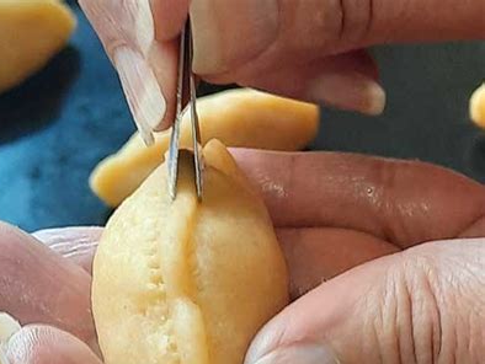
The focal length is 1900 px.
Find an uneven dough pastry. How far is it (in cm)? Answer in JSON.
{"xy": [185, 314], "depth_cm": 31.3}
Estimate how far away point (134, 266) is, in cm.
32.1
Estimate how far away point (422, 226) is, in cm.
36.8
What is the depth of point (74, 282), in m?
0.354
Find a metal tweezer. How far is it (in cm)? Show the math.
Pixel: (179, 113)
Endpoints: (174, 199), (187, 19)
Size in pixels = √((187 - 174)² + (199 - 19)²) = 180 px
True size ≈ 3.1 cm
Depth = focal length · true size / size in pixels = 1900 · 3.1 / 180 = 32.7 cm
